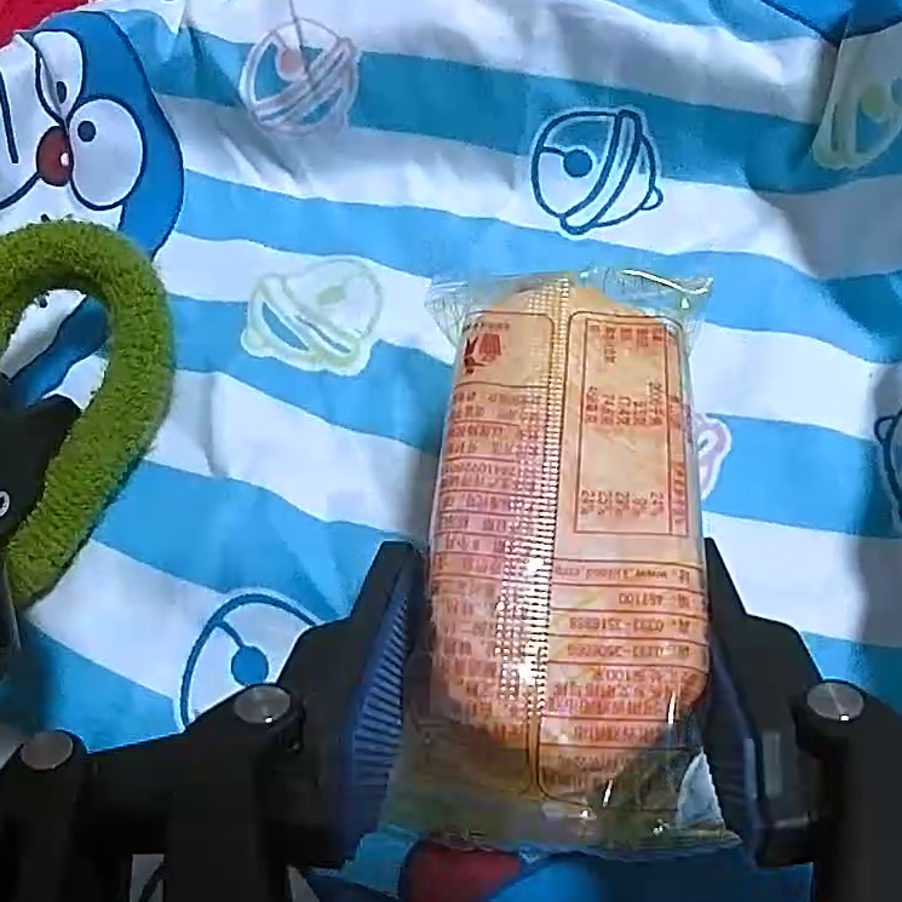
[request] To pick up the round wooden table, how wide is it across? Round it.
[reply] I'd need a view that shows the round wooden table, and this one doesn't.
[request] Looking at the picture, what's the actual width of the cracker pack? Round it.
[reply] about 4 cm
